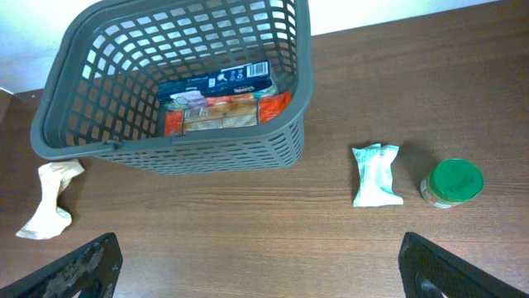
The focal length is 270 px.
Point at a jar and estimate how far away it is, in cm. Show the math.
Position in the image: (452, 185)
Edges: (443, 160), (458, 204)
Size in the image = sqrt((458 - 443)**2 + (204 - 160)**2) = 46 px
Real size ~ 6.8 cm
Distance = focal length * real size / size in the image = 270 * 6.8 / 46 = 39.9 cm
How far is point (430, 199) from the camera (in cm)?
45.9
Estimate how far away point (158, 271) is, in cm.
57.2
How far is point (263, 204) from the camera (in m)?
0.561
